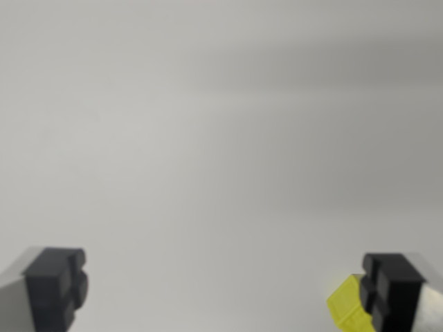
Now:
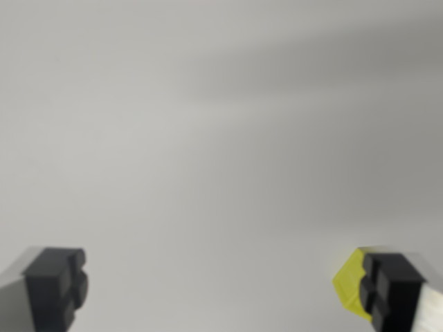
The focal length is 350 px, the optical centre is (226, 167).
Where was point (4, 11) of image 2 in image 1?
[68, 34]
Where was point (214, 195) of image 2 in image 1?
[231, 213]
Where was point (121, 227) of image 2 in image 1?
[146, 233]
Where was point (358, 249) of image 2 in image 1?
[352, 274]
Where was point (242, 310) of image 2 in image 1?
[244, 318]
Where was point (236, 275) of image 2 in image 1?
[242, 286]
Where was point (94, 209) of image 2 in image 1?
[124, 215]
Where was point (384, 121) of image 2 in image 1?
[386, 166]
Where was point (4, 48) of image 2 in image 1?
[64, 66]
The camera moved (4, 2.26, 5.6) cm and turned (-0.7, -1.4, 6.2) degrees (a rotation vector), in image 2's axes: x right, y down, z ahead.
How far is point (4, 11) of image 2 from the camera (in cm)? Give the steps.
Same point in image 1: (68, 34)
Lens distortion: small
Corrected for the turn = (68, 34) rotated by (0.7, 1.4, -6.2) degrees = (64, 48)
Disparity in x = 64 − 4 = 60 px
Pixels from centre = 64 − 226 = -162 px
Depth = (focal length × move right − pixels from centre × move ahead) / disparity = (350 × 4 − (-162) × 5.6) / 60 = (1400 − (-907.2)) / 60 = 2307.2 / 60 = 38.5 cm
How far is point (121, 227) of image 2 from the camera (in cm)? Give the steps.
Same point in image 1: (146, 233)
Lens distortion: small
Corrected for the turn = (146, 233) rotated by (0.7, 1.4, -6.2) degrees = (162, 236)
Disparity in x = 162 − 121 = 41 px
Pixels from centre = 162 − 226 = -64 px
Depth = (focal length × move right − pixels from centre × move ahead) / disparity = (350 × 4 − (-64) × 5.6) / 41 = (1400 − (-358.4)) / 41 = 1758.4 / 41 = 42.9 cm
